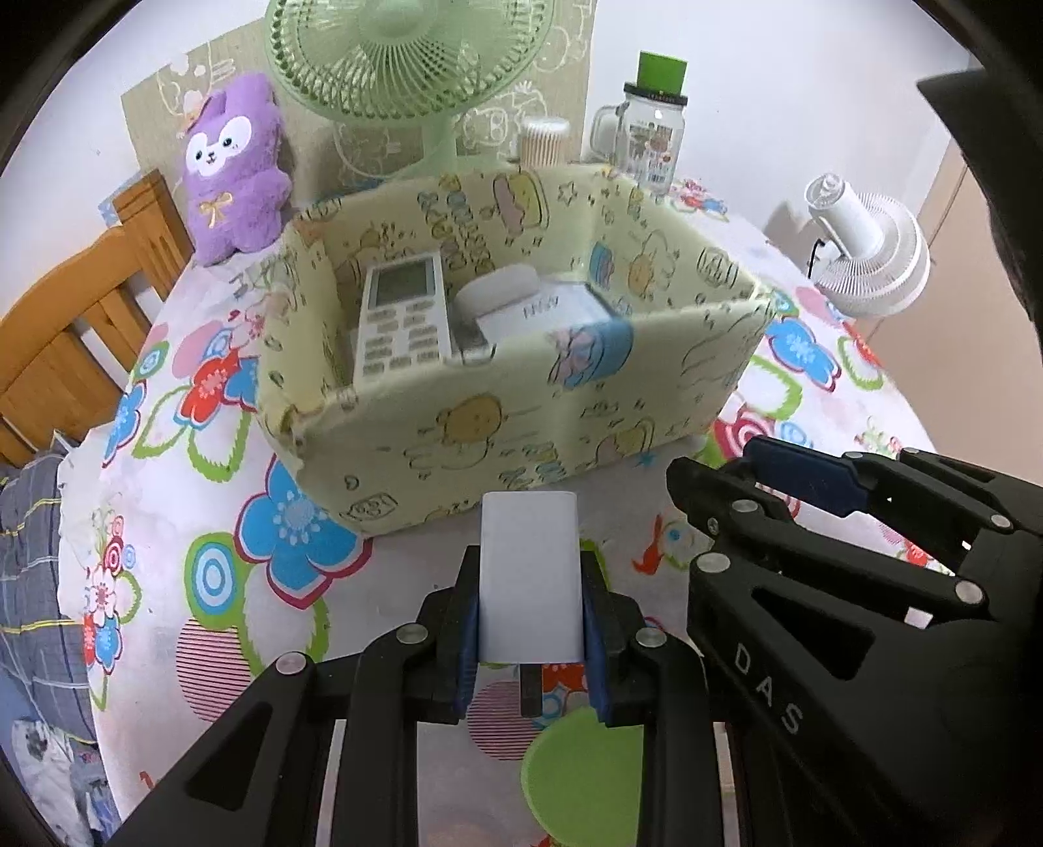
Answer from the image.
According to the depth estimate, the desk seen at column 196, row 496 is 0.18 m from the camera.
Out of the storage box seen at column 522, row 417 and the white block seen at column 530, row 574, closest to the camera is the white block.
